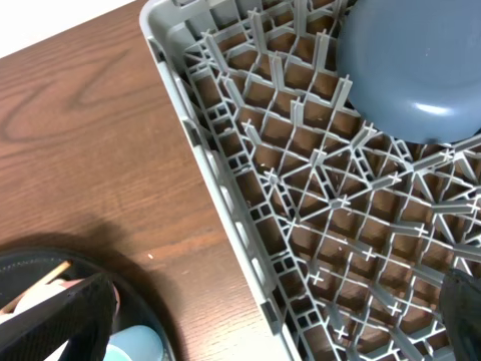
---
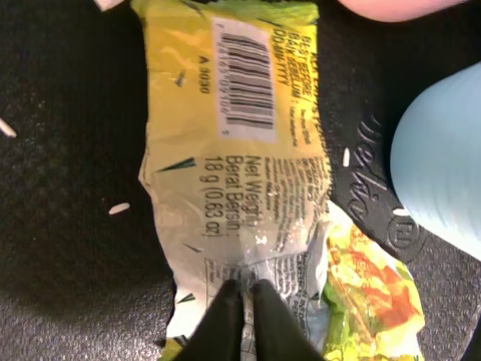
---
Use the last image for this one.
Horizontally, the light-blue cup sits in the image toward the right.
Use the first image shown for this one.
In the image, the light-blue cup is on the left.
